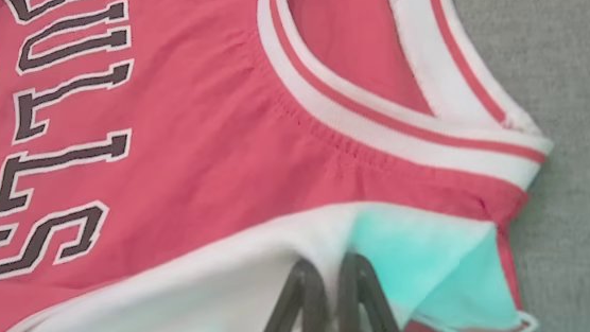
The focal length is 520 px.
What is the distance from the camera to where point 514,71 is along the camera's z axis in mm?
176

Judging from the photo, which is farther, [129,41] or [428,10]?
[129,41]

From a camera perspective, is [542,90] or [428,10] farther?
[428,10]

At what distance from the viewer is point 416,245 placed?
110mm

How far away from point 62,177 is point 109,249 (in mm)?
43

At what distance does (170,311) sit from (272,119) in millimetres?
90

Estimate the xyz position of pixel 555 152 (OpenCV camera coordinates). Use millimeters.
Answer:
(81, -4, 160)

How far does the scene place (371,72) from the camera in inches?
7.38

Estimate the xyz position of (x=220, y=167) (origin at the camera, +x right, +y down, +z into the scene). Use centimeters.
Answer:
(-2.6, 0.1, 18.5)

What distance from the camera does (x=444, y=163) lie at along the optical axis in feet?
0.521

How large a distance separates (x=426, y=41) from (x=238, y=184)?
0.267ft

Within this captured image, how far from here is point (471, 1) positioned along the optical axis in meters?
0.195

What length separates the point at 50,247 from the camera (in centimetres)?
20.0

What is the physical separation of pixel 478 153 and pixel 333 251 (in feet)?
0.256

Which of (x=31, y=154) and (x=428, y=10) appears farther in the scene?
(x=31, y=154)

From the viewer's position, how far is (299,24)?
20.3cm

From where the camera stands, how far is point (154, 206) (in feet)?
0.610

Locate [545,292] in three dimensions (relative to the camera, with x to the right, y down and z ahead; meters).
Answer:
(0.072, 0.036, 0.142)

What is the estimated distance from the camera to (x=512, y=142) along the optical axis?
153mm

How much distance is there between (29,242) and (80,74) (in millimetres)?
73

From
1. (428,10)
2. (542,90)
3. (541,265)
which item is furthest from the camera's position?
(428,10)

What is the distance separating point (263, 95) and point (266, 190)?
37 millimetres

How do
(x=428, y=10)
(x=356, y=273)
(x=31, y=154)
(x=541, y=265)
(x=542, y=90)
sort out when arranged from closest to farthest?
(x=356, y=273)
(x=541, y=265)
(x=542, y=90)
(x=428, y=10)
(x=31, y=154)
